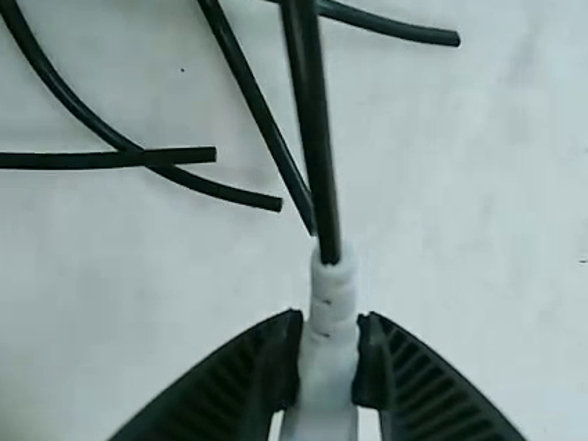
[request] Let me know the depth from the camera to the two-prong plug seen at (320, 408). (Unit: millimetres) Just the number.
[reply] 124
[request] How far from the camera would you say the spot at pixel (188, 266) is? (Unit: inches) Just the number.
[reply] 8.0
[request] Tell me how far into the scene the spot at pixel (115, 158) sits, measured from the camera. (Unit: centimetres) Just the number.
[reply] 18.6
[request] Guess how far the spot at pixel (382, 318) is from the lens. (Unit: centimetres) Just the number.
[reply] 13.0
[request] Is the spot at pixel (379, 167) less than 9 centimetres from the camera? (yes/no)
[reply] No
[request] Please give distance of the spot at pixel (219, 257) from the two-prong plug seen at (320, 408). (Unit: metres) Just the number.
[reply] 0.087
